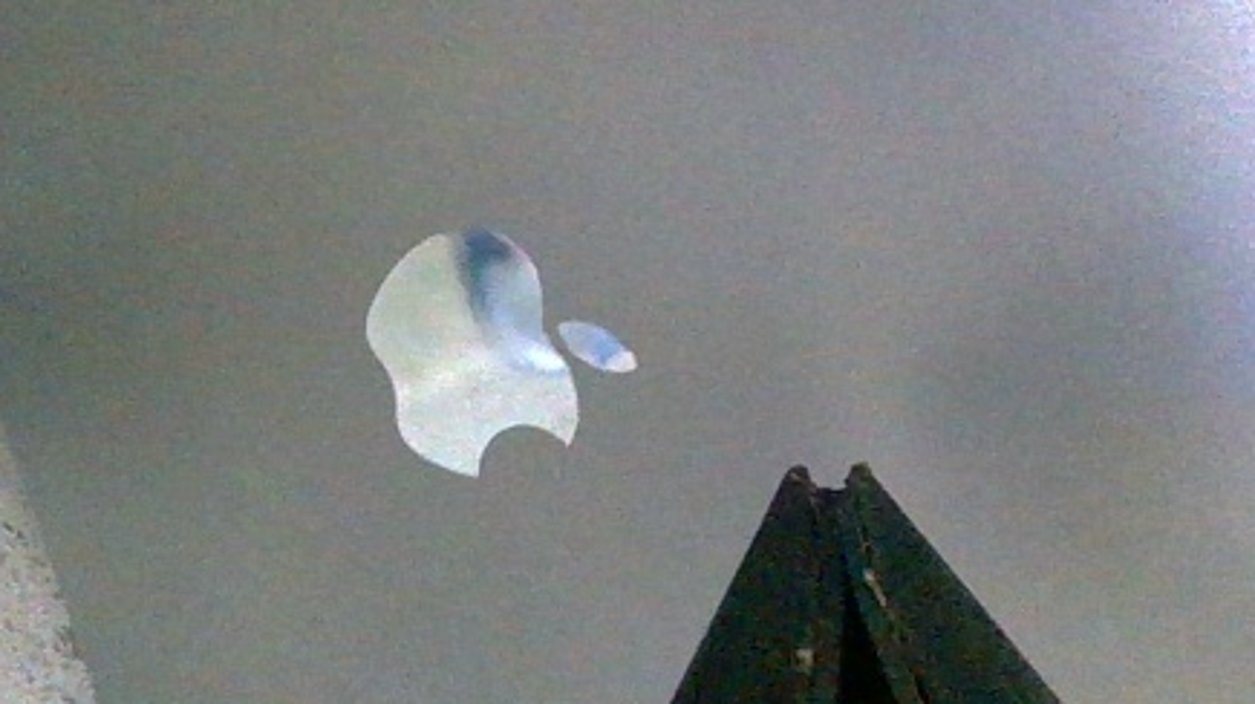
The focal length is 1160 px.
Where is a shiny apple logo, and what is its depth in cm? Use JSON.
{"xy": [457, 336], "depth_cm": 16.2}
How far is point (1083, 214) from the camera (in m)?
0.123
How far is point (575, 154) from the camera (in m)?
0.148
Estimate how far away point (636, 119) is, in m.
0.143
